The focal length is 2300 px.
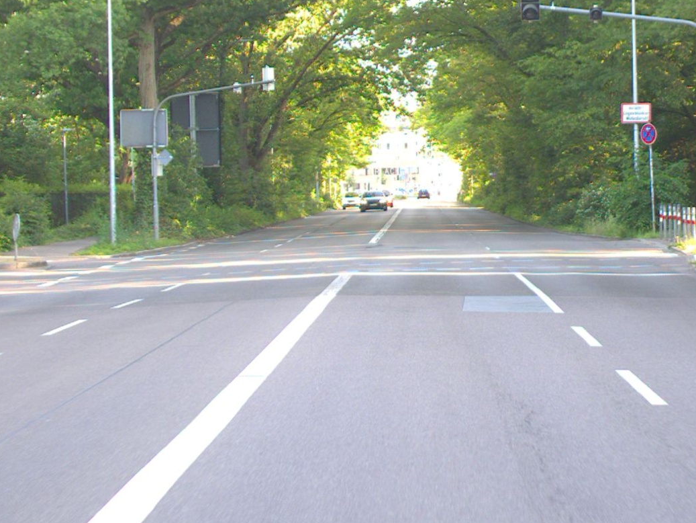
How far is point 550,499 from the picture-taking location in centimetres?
1129

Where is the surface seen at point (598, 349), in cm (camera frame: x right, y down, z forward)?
(237, 83, 2175)

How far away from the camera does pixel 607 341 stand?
23101 mm

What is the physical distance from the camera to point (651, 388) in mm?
17789

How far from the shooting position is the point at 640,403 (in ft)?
54.4

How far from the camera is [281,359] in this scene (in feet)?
66.9

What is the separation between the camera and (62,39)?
243ft

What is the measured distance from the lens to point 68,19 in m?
74.2

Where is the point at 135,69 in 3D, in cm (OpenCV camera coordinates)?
(-663, -595, 7206)

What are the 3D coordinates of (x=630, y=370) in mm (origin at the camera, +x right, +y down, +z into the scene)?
(2405, 926, 19522)

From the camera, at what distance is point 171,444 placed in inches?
544

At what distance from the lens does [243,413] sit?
15.6 m

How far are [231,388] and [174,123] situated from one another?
198 ft
